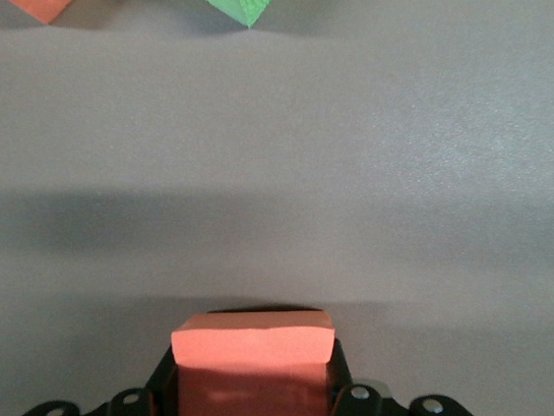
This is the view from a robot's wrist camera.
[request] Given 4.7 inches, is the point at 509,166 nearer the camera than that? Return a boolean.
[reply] false
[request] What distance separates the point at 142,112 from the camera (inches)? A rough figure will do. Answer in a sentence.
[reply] The point at 142,112 sits about 8 inches away.
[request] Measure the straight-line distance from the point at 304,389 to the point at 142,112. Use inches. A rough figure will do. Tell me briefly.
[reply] ~6 inches
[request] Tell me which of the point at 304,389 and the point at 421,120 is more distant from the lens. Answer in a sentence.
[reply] The point at 421,120 is deeper.
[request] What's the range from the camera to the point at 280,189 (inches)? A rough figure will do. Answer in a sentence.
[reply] I'd say 8 inches.
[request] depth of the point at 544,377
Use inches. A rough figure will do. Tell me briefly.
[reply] Approximately 7 inches.
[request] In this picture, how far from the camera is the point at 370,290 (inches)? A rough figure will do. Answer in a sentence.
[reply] The depth is 8 inches.
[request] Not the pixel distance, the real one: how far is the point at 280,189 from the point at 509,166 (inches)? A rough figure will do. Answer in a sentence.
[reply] The distance is about 4 inches.
